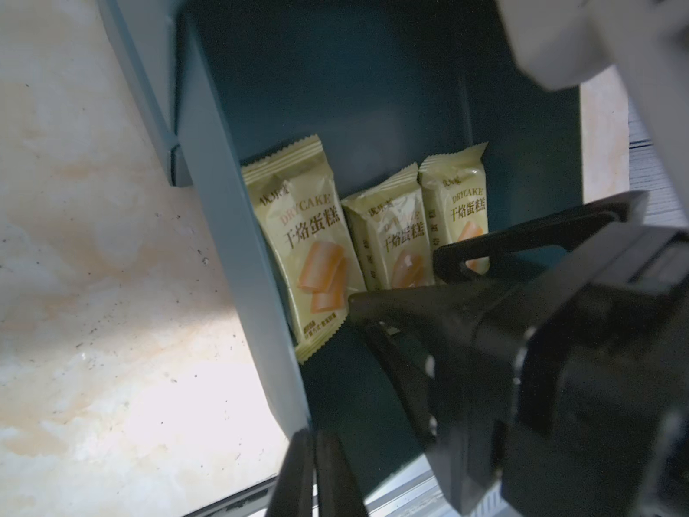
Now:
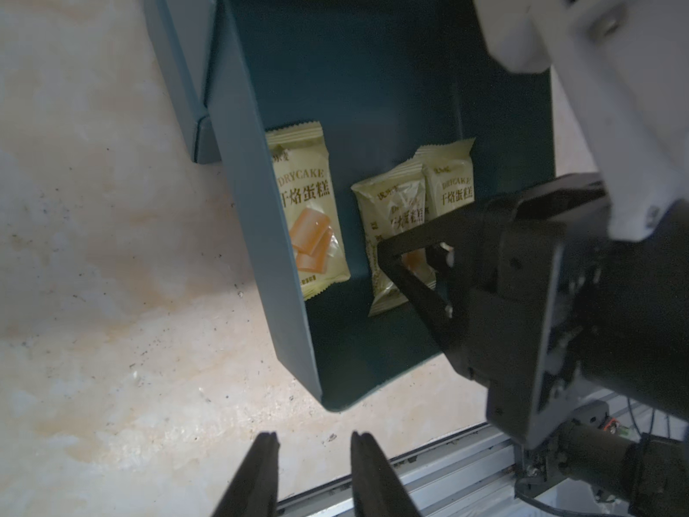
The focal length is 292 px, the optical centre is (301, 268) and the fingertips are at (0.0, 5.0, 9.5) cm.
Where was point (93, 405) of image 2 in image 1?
[35, 392]
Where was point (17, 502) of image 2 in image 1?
out of view
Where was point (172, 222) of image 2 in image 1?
[117, 177]
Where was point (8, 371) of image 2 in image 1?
out of view
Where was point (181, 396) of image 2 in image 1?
[141, 377]
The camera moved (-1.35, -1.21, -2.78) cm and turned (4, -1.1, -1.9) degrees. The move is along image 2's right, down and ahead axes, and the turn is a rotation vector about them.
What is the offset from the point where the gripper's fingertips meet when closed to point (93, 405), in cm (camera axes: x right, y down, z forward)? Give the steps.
In image 1: (35, 392)
Lens distortion: small
With the camera's turn undone = (35, 392) rotated by (-4, 1.1, 1.9) degrees = (33, 405)
Parallax in x = 33 - 93 = -60 px
Pixels from centre = 33 - 301 = -268 px
Depth = (focal length * move right - pixels from centre * move ahead) / parallax = (292 * (-1.35) - (-268) * (-2.78)) / (-60) = (-394.2 - 745.04) / (-60) = -1139.24 / (-60) = 19.0 cm
Right of the camera ~ -13.6 cm
Down from the camera ~ 8.4 cm
Offset = (right, down, depth) - fingertips = (-13.6, 8.4, 19.0) - (0.0, 5.0, 9.5) = (-13.6, 3.4, 9.5) cm
Between the fingers? no
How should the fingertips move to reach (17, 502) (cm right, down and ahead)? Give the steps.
In image 1: out of view, so can't triangulate
Estimated depth ~ 17.2 cm
Right of the camera ~ -16.9 cm
Down from the camera ~ 12.9 cm
Offset = (right, down, depth) - fingertips = (-16.9, 12.9, 17.2) - (0.0, 5.0, 9.5) = (-16.9, 7.9, 7.7) cm
Between the fingers? no
